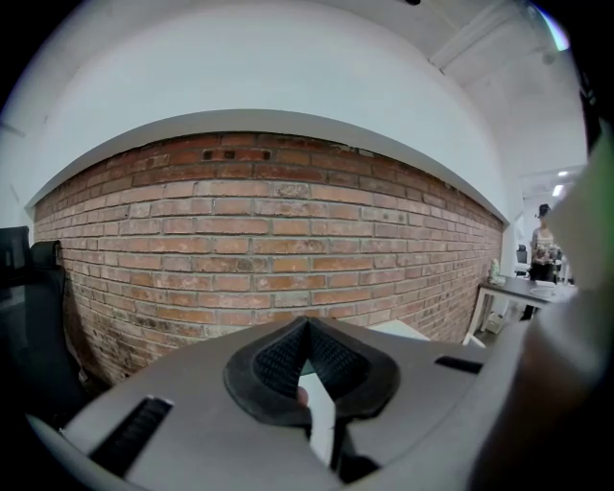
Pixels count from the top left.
depth from camera for the spot at (278, 154)
Answer in a sentence. The spot at (278, 154) has a depth from the camera of 42.5 centimetres.
Tell me the distance from the camera to the spot at (299, 156). Answer in a sentence. Along the camera's viewing axis, the spot at (299, 156) is 44.0 centimetres out.
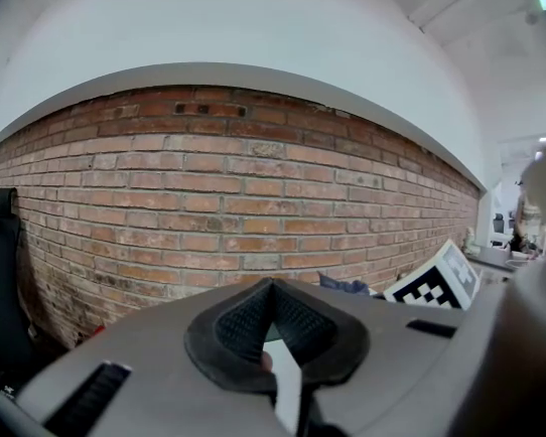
depth from camera for the spot at (155, 223)
Answer in a sentence. The spot at (155, 223) has a depth from the camera of 39.5 centimetres.
Tell me the distance from the camera to the spot at (185, 81). Answer in a sentence. Along the camera's viewing axis, the spot at (185, 81) is 29.8 centimetres out.
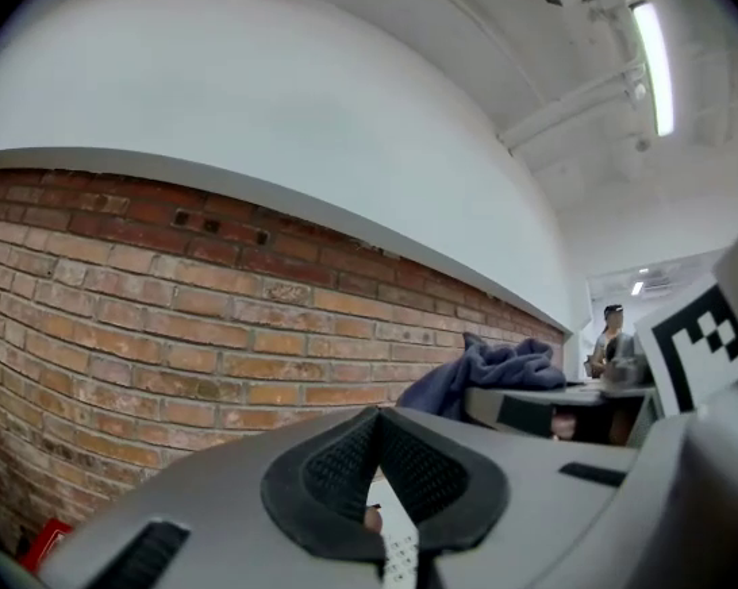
depth from camera for the spot at (230, 222)
Answer in a sentence. The spot at (230, 222) has a depth from the camera of 42.2 centimetres.
Tell me the distance from the camera to the spot at (510, 161). Answer in a sentence. Along the camera's viewing axis, the spot at (510, 161) is 129.8 centimetres out.
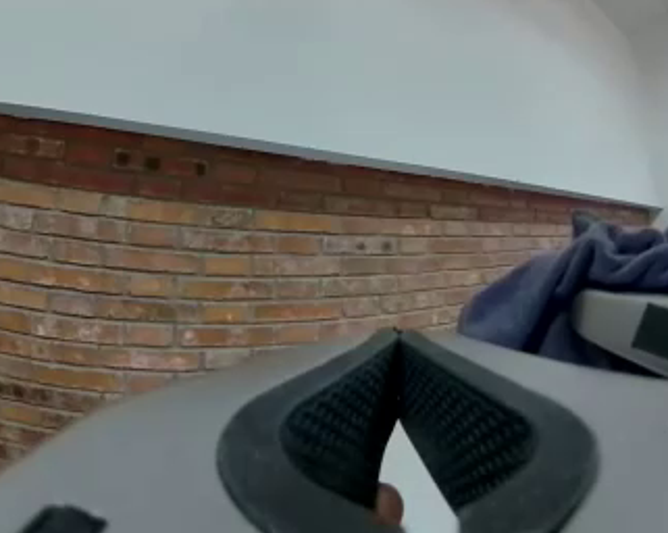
depth from camera for the spot at (569, 192)
Answer in a sentence. The spot at (569, 192) has a depth from the camera of 111.9 centimetres.
Tell me the distance from the camera to the spot at (431, 327). Answer in a sentence. Along the camera's viewing axis, the spot at (431, 327) is 102.6 centimetres out.
